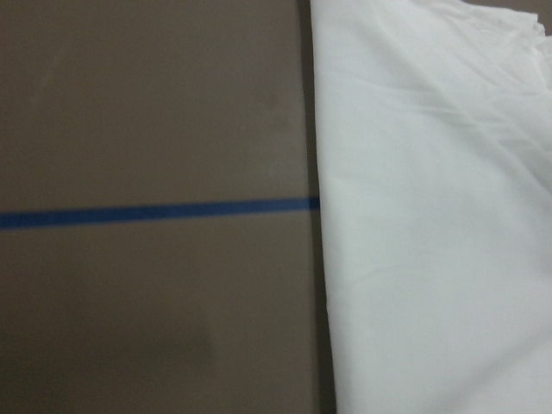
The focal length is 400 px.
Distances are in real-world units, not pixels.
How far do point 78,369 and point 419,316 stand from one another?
20.0 centimetres

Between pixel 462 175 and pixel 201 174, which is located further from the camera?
pixel 462 175

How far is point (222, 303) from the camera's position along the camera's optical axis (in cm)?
23.4

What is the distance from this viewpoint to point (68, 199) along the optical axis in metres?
0.23

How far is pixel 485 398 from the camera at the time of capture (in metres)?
0.25

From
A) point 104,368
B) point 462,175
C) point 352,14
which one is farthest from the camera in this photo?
point 352,14

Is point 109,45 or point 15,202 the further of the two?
point 109,45

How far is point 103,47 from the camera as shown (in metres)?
0.27

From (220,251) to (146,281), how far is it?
4.6 centimetres

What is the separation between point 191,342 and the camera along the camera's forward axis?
221 mm

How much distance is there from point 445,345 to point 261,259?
13.0cm

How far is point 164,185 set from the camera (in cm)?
24.8

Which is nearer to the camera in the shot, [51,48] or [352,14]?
[51,48]

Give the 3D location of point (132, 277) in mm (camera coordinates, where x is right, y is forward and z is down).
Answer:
(-80, 222, 38)

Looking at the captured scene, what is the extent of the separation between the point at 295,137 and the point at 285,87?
0.04 meters

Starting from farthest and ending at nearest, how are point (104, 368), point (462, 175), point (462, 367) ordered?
1. point (462, 175)
2. point (462, 367)
3. point (104, 368)

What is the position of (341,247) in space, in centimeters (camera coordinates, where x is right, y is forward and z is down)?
(4.3, 26.2, 2.5)

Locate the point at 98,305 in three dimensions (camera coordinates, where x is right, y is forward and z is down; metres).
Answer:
(-0.094, 0.213, 0.051)

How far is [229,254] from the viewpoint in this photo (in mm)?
244

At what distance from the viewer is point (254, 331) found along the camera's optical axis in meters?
0.23

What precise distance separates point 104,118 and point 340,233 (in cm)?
16.7

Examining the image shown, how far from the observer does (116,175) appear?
241mm

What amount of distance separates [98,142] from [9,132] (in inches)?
1.89
